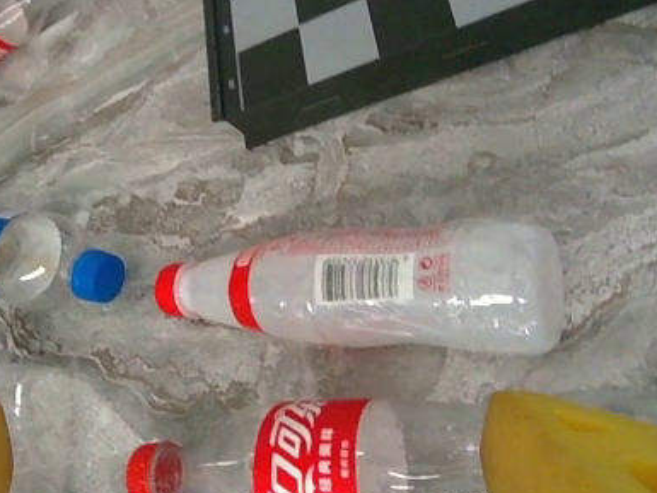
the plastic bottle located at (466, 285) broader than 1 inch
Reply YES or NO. YES
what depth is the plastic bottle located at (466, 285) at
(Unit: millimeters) About 252 millimeters from the camera.
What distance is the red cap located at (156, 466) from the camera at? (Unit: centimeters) About 31.6 centimeters.
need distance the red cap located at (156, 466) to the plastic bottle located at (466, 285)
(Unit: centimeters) Somewhere around 17.1 centimeters.
